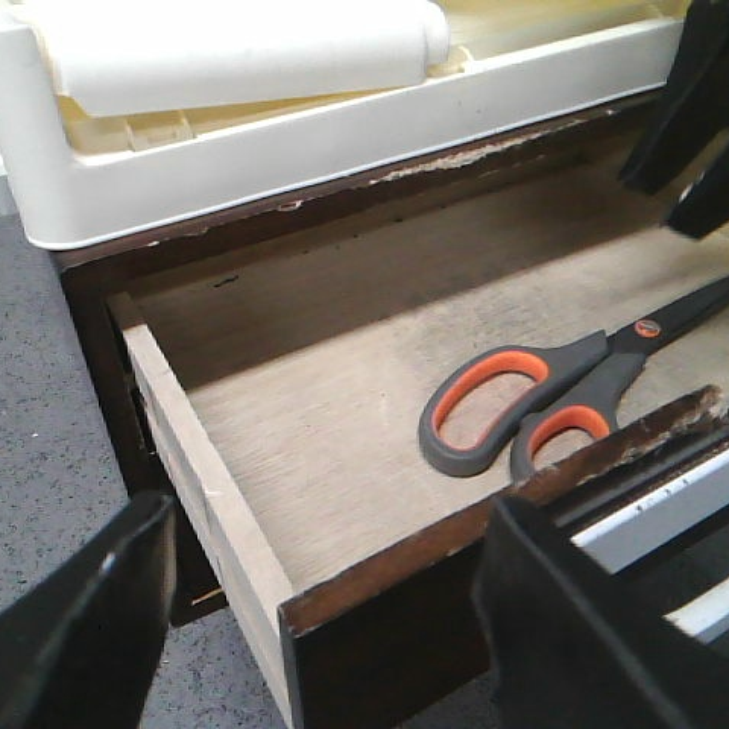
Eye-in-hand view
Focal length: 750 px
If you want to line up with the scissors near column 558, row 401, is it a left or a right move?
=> right
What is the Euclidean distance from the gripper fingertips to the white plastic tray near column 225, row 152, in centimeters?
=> 18 cm
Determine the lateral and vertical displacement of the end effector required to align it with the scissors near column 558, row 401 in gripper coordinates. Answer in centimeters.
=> right 10 cm; down 6 cm
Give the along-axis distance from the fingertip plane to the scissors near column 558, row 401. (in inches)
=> 7 in
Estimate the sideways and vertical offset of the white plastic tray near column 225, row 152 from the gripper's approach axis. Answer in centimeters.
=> left 3 cm; up 4 cm
